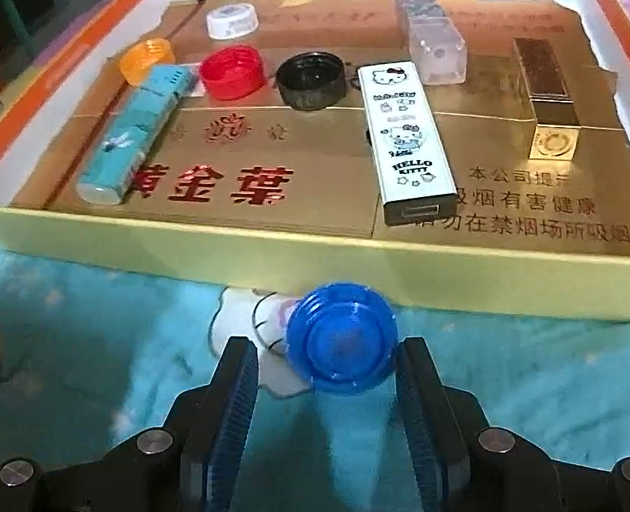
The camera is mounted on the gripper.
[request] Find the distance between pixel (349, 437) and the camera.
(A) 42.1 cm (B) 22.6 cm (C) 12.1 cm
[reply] C
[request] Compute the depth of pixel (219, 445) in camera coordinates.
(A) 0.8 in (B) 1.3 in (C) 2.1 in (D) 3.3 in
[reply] D
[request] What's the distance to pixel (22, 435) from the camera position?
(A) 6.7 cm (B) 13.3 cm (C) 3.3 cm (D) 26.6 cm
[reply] B
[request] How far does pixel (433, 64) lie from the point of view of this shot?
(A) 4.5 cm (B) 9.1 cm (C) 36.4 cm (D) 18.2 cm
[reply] D
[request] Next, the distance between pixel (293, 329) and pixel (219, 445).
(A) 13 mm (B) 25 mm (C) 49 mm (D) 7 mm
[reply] C
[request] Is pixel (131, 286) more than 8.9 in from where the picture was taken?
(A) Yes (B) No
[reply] B
